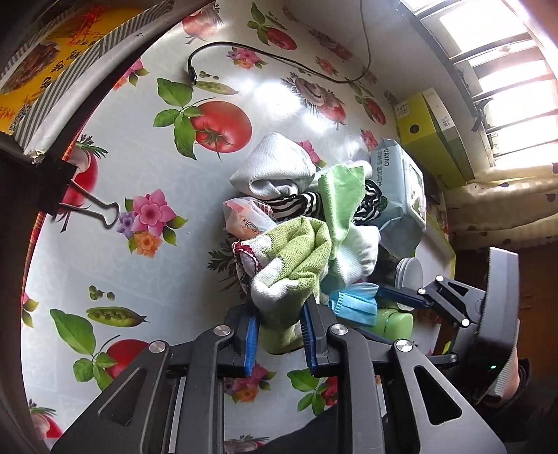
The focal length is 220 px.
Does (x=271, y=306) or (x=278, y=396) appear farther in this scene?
(x=278, y=396)

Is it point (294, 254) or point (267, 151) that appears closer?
point (294, 254)

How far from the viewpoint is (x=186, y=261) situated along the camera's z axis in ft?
0.560

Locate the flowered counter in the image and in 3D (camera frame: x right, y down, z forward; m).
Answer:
[157, 175], at (-0.107, -0.053, 0.165)

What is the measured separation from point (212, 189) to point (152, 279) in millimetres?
97

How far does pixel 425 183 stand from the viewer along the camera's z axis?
1.402ft

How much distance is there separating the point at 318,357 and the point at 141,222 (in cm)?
16.6

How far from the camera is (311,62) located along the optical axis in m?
0.294

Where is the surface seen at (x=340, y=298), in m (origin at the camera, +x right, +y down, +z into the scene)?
(0.064, 0.066, 0.206)

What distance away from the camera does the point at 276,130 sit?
0.233 m

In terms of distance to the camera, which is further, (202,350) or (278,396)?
(278,396)

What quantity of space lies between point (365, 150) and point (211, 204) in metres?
0.267

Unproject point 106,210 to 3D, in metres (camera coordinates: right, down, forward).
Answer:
(-0.146, -0.020, 0.139)

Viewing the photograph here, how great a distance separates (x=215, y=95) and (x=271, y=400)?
0.349 m

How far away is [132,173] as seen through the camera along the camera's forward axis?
0.501 ft

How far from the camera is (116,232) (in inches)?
5.61

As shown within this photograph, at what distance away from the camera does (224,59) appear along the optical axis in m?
0.206

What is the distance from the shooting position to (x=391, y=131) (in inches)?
15.43
